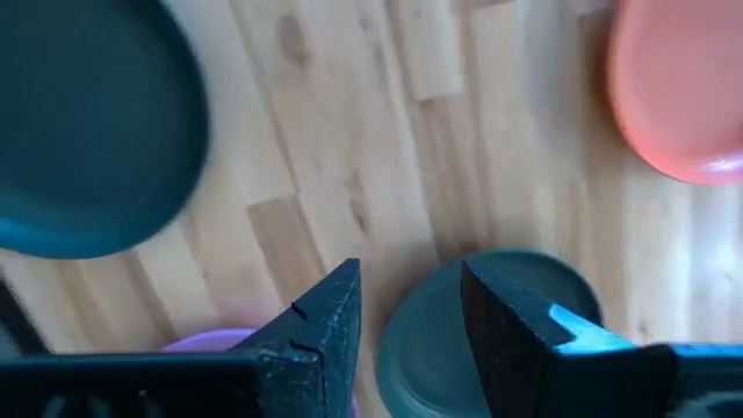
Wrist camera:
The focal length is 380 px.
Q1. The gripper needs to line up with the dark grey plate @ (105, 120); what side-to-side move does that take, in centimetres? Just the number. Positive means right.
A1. -19.2

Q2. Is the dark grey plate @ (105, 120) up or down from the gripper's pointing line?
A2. up

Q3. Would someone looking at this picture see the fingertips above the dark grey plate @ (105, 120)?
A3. no

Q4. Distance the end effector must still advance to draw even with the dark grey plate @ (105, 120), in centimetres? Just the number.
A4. 15.6

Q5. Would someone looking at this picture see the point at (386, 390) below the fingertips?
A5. yes

